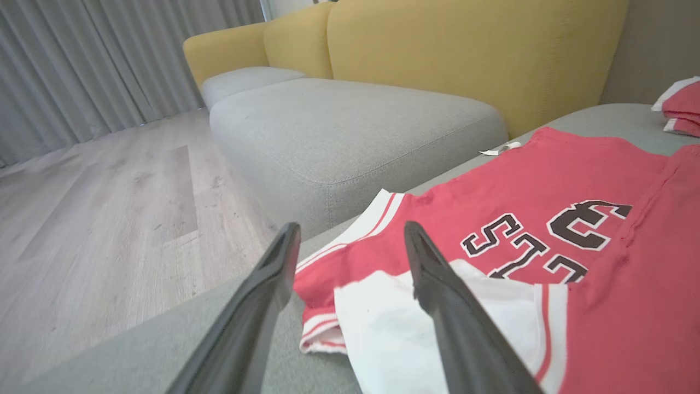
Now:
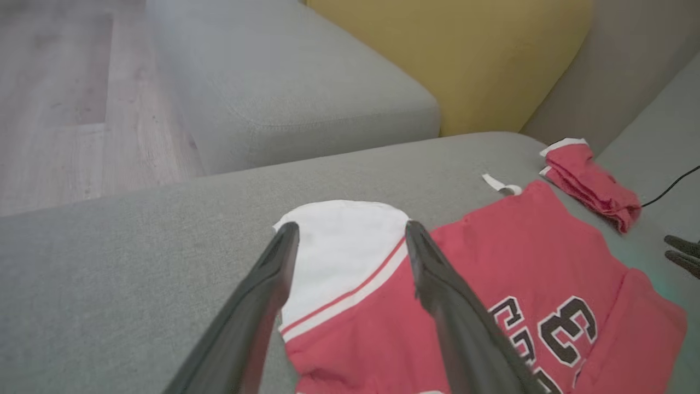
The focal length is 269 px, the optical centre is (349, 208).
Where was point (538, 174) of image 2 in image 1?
[662, 130]
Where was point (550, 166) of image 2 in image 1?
[674, 118]
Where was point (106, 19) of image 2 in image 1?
[183, 150]
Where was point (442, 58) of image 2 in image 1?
[482, 66]
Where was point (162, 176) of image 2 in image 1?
[252, 262]
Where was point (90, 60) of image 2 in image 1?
[177, 184]
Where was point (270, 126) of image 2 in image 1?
[342, 182]
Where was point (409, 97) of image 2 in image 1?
[465, 112]
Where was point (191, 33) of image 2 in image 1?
[251, 132]
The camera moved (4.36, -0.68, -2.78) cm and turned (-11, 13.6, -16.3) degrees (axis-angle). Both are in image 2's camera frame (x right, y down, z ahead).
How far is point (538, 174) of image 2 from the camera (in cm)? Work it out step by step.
In image 1: (662, 130)
Lens distortion: too large to triangulate
Depth by eye ≈ 45.7 cm
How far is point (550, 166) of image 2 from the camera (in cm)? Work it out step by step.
In image 1: (674, 118)
Lens distortion: too large to triangulate
Depth by eye ≈ 45.0 cm
